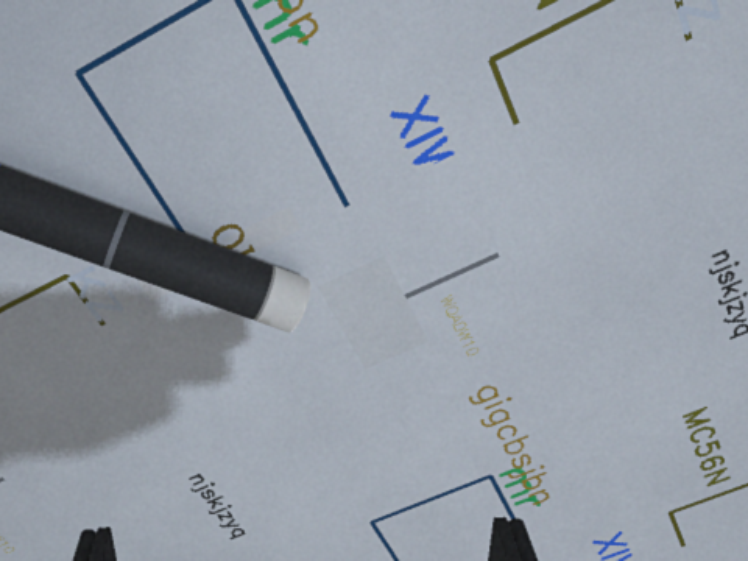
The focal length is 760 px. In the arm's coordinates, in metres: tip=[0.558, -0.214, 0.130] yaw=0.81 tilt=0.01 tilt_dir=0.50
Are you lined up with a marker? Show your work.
Marker: pixel (108, 237)
Spot straight below the gripper: (292, 255)
Gap right in the image ≈ -0.055 m
Gap up in the image ≈ 0.017 m
Image right, in the arm's axes = (cos(yaw), sin(yaw)) = (cos(0.81), sin(0.81)) = (0.689, 0.724)
Image up, in the arm's axes = (-sin(yaw), cos(yaw)) = (-0.724, 0.689)
Move = gap right × image right + gap up × image up = -0.055 × (0.689, 0.724) + 0.017 × (-0.724, 0.689) = (-0.050, -0.028) m
New position = tip + move = (0.558, -0.214) + (-0.050, -0.028) = (0.508, -0.242) m
Length of the move = √((-0.050)² + (-0.028)²) = 0.057 m
Lined up (within 0.02 m)? 0.057 ≥ 0.02, so no
